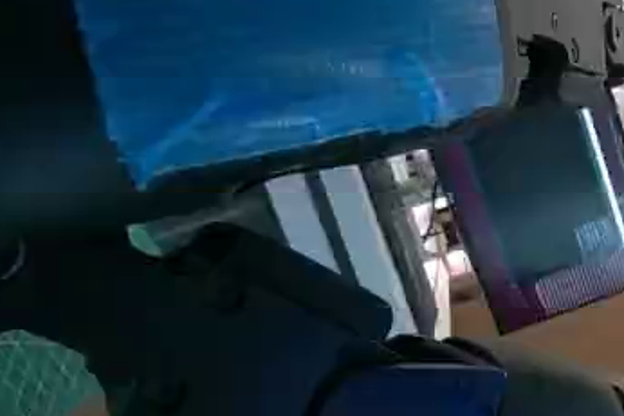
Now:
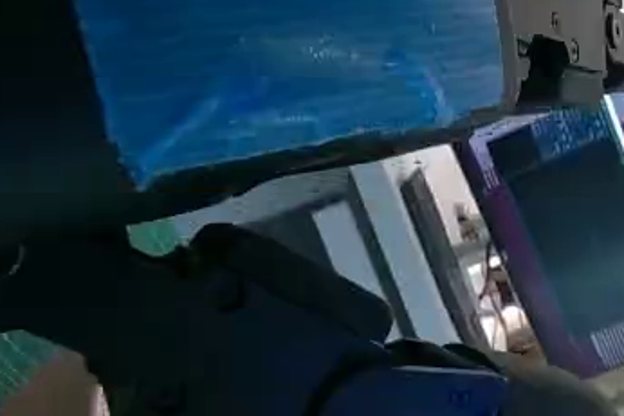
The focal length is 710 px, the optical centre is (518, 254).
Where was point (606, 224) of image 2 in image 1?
[557, 173]
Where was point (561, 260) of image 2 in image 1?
[509, 207]
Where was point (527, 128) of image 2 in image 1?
hidden
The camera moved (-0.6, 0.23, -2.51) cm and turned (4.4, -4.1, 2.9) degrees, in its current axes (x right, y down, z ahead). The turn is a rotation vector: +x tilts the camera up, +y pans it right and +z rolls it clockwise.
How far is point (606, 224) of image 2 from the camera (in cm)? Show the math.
In image 1: (557, 173)
Lens distortion: small
Corrected for the turn = (557, 173) rotated by (-4.4, 4.1, -2.9) degrees = (605, 224)
Parallax in x = 605 − 606 = -1 px, too small to triangulate
Estimated depth ≈ 138.8 cm
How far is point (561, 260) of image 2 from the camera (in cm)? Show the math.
In image 1: (509, 207)
Lens distortion: small
Corrected for the turn = (509, 207) rotated by (-4.4, 4.1, -2.9) degrees = (559, 261)
Parallax in x = 559 − 561 = -2 px, too small to triangulate
Estimated depth ≈ 139.9 cm
